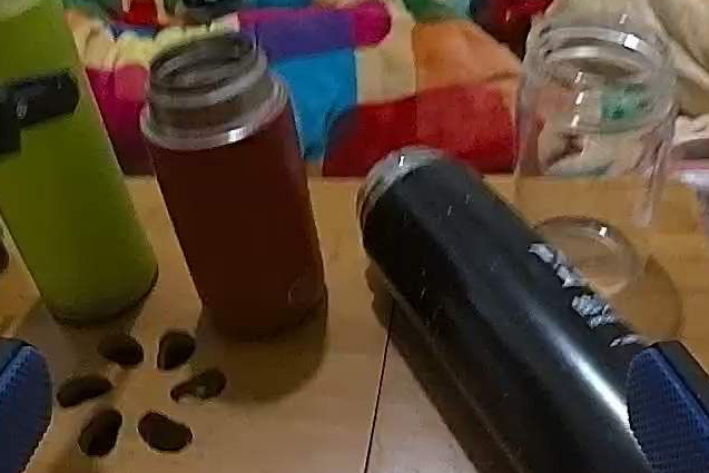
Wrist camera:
Counting the red-brown open flask near (238, 185) and the black flask near (517, 365), how many lie further right in the image than the black flask near (517, 365): one or none?
none
Would sliding the black flask near (517, 365) leftward in the image start closing the horizontal gap to the red-brown open flask near (238, 185)?
yes
